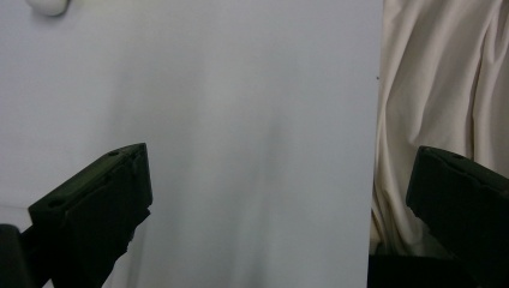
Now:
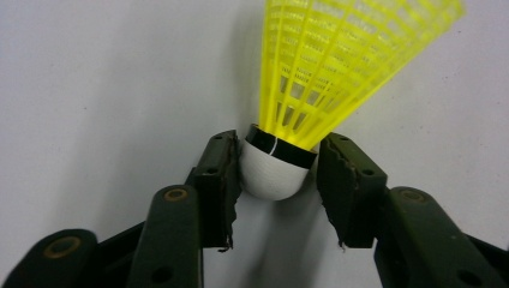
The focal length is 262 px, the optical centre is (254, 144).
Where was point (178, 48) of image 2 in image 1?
out of view
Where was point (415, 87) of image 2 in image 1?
out of view
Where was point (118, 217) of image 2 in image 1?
out of view
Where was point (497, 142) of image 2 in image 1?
out of view
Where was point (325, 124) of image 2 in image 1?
out of view
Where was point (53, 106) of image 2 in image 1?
out of view
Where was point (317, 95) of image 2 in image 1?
out of view
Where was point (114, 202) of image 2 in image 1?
out of view
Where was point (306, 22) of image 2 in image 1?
out of view
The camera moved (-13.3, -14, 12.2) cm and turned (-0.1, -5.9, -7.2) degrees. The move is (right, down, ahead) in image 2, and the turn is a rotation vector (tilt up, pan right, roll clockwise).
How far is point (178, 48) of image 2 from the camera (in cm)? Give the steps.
Match in image 1: out of view, so can't triangulate
Depth ≈ 11.9 cm
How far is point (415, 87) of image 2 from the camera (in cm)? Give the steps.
Match in image 1: out of view, so can't triangulate
Depth ≈ 11.4 cm
